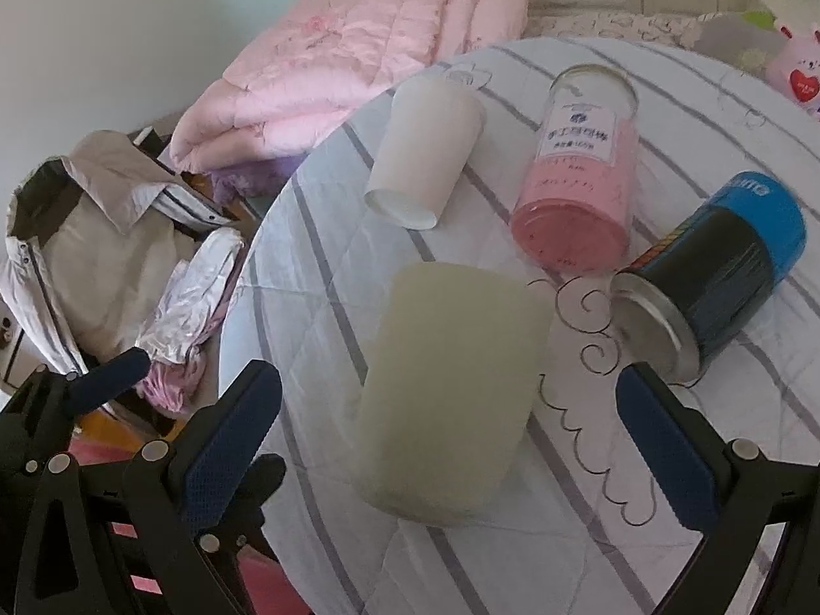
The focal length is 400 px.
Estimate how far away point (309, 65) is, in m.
0.851
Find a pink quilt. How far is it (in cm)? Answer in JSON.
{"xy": [347, 42], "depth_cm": 91.9}
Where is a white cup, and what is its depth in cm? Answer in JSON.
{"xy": [434, 130], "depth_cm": 25.7}
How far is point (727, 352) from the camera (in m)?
0.174
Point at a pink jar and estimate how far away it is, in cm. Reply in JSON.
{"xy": [571, 218], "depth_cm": 19.3}
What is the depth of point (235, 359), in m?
0.253
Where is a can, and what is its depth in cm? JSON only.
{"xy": [690, 294], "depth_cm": 14.4}
